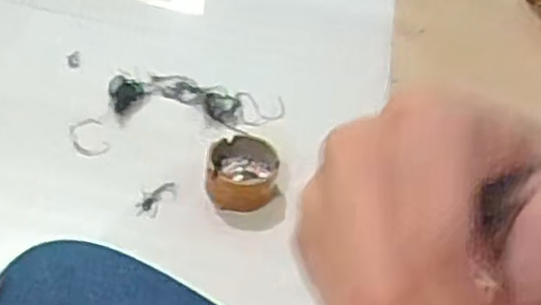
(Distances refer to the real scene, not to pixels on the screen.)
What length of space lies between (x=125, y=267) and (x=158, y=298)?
0.04 meters

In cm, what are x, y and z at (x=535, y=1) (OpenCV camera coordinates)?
(45.1, -25.7, 130.8)

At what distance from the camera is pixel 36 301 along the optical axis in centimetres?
50.6

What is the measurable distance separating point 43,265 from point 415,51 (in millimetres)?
797

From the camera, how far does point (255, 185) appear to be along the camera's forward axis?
0.88 m

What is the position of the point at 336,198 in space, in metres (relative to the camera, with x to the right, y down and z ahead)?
(0.021, 0.015, 0.239)

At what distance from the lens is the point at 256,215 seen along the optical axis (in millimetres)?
878

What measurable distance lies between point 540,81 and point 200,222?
0.61 metres

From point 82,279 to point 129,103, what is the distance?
45.2 centimetres

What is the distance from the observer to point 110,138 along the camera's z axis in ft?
3.01

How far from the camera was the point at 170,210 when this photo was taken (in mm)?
844

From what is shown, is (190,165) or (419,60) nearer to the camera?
(190,165)

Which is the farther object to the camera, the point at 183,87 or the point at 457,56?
the point at 457,56

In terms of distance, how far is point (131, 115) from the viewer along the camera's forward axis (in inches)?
36.97

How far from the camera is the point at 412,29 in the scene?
1157mm

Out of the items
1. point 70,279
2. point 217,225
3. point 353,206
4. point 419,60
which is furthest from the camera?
point 419,60

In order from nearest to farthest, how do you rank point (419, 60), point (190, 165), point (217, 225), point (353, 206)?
point (353, 206), point (217, 225), point (190, 165), point (419, 60)

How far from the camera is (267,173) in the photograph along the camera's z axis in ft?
2.88

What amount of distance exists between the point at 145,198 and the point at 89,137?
4.82 inches

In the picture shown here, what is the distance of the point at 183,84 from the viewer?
0.99 meters

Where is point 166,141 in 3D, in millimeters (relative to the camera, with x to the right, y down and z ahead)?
(-133, -14, 946)

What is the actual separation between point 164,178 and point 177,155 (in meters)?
0.04

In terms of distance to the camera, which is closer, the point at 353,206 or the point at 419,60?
the point at 353,206
